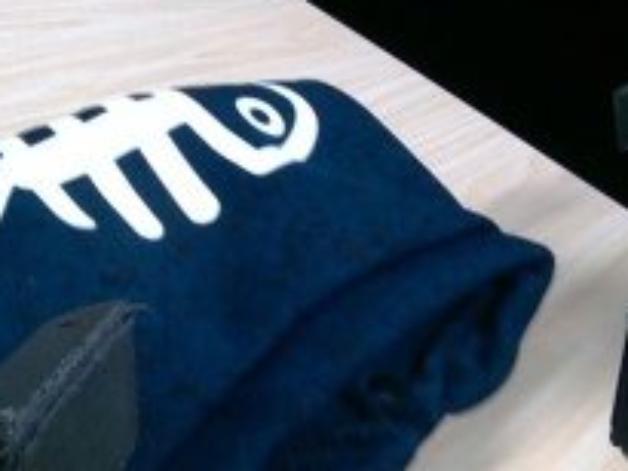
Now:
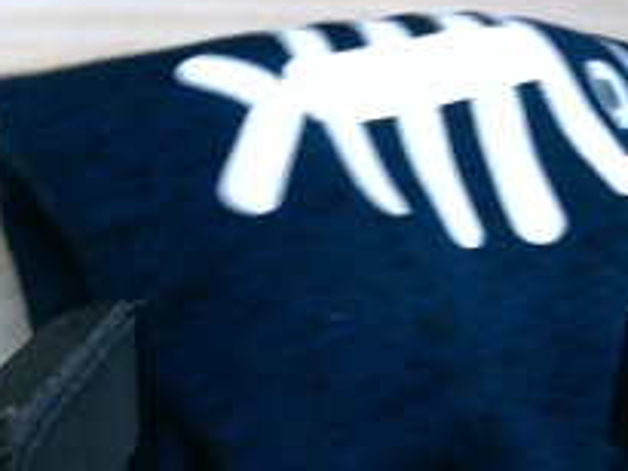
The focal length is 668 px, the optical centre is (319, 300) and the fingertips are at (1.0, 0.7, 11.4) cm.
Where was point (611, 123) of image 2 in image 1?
[264, 135]
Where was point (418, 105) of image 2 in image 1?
[99, 162]
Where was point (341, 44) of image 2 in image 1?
[33, 138]
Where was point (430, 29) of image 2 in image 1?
[99, 113]
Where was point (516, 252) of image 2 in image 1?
[190, 233]
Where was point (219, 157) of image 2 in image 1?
out of view
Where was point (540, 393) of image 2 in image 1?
[222, 309]
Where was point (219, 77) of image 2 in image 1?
out of view
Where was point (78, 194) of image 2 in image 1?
out of view
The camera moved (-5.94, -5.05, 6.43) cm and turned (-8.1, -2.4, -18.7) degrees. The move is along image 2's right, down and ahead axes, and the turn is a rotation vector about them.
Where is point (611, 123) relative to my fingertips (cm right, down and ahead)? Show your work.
Same point in image 1: (264, 135)
Lens distortion: small
Corrected for the turn = (264, 135) rotated by (8.1, 2.4, 18.7) degrees = (364, 27)
Shift in x = 364 - 611 = -247 px
Pixels from centre = 364 - 319 = 45 px
Depth = (focal length * move right - pixels from centre * move ahead) / shift = (668 * (-5.94) - 45 * 6.43) / (-247) = (-3967.92 - 289.35) / (-247) = -4257.27 / (-247) = 17.2 cm
Right of the camera = (x - centre x) * depth / focal length = (611 - 319) * 17.2 / 668 = 7.5 cm
Down from the camera = (y - centre y) * depth / focal length = (123 - 300) * 17.2 / 668 = -4.6 cm
From the fingertips = (right, down, depth) - fingertips = (7.5, -4.6, 17.2) - (1.0, 0.7, 11.4) = (6.5, -5.3, 5.8) cm
Between the fingers? no
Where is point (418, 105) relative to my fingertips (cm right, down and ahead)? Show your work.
Same point in image 1: (99, 162)
Lens distortion: small
Corrected for the turn = (99, 162) rotated by (8.1, 2.4, 18.7) degrees = (193, 1)
Shift in x = 193 - 418 = -225 px
Pixels from centre = 193 - 319 = -126 px
Depth = (focal length * move right - pixels from centre * move ahead) / shift = (668 * (-5.94) - (-126) * 6.43) / (-225) = (-3967.92 - (-810.18)) / (-225) = -3157.74 / (-225) = 14.0 cm
Right of the camera = (x - centre x) * depth / focal length = (418 - 319) * 14.0 / 668 = 2.1 cm
Down from the camera = (y - centre y) * depth / focal length = (105 - 300) * 14.0 / 668 = -4.1 cm
From the fingertips = (right, down, depth) - fingertips = (2.1, -4.1, 14.0) - (1.0, 0.7, 11.4) = (1.1, -4.8, 2.6) cm
Between the fingers? no
